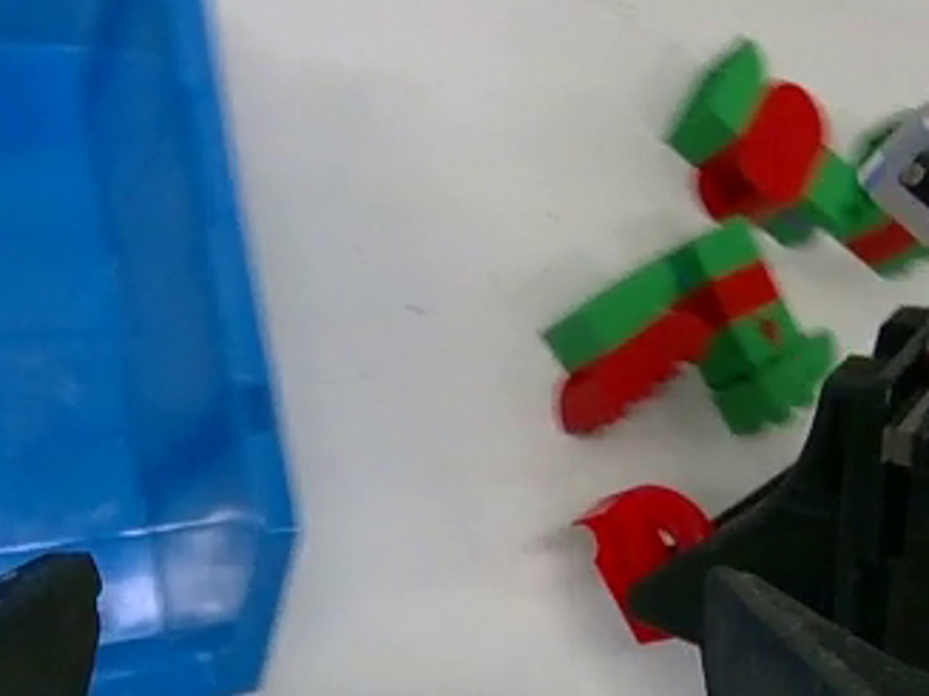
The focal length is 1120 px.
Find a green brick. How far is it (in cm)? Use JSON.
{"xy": [725, 98], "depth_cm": 46.5}
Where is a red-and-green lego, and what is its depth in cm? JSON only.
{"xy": [705, 308], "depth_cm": 44.7}
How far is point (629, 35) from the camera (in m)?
0.490
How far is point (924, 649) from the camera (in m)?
0.288
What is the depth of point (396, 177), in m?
0.425
